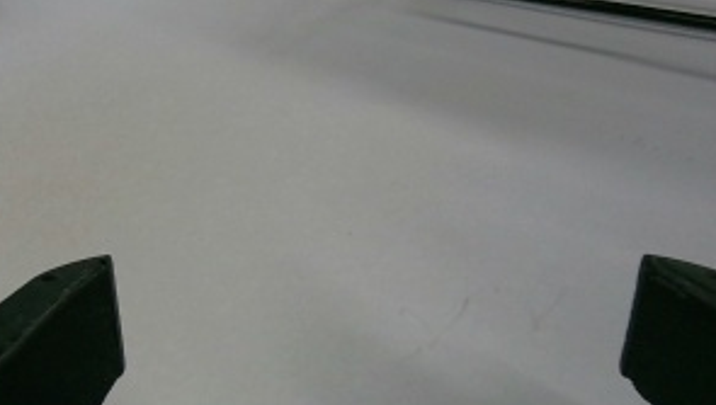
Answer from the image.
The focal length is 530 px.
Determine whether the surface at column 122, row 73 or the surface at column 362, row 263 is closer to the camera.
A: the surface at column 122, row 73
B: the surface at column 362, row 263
B
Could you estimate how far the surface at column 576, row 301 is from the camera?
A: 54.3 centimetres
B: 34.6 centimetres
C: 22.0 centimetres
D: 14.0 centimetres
D
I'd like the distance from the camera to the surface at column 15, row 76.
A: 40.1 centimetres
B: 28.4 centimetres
B
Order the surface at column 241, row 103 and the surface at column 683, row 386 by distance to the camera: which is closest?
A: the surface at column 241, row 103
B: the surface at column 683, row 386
B
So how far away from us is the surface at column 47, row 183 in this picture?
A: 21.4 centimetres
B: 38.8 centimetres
A
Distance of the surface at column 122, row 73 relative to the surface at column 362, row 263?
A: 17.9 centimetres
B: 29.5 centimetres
A
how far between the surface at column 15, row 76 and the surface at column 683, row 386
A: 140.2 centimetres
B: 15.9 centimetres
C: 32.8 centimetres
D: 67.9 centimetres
C
